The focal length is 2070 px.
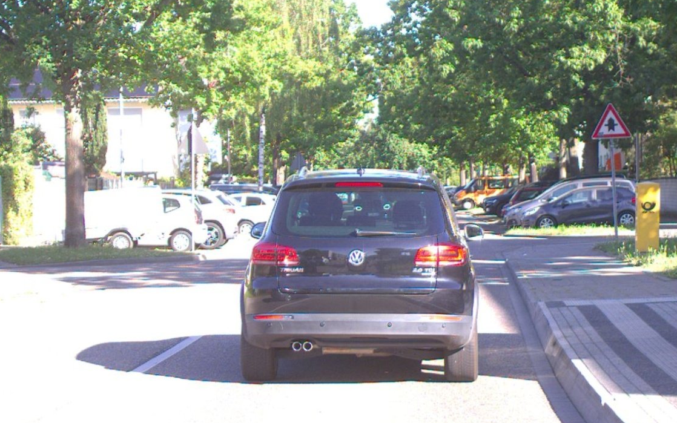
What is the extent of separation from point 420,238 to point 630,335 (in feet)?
13.2

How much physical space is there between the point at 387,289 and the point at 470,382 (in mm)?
1026

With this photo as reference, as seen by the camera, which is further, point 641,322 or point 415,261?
point 641,322

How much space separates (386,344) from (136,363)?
3392mm

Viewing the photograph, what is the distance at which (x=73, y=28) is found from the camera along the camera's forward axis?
43575 millimetres

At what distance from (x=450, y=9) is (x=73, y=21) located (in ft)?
114

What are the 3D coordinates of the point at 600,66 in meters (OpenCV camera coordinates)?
(8.50, -4.69, 67.45)

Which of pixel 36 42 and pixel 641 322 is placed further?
pixel 36 42

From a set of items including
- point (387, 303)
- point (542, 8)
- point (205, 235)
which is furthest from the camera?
point (542, 8)

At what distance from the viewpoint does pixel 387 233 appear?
49.5 ft

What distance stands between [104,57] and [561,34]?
34.7 m

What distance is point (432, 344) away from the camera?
15.1m

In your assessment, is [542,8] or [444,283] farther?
[542,8]

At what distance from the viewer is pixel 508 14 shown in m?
70.2

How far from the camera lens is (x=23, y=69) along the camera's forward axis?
1737 inches

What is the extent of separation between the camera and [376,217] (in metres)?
15.2

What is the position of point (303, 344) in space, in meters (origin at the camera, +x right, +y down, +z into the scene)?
(-0.26, 0.97, 15.14)

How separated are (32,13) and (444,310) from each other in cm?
2907

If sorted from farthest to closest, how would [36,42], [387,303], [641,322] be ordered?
[36,42] → [641,322] → [387,303]

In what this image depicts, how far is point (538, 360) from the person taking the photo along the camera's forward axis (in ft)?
60.4

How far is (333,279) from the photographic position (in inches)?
591

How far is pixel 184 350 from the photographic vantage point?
62.4ft

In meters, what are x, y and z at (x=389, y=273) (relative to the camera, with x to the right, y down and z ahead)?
(0.37, 0.45, 15.08)
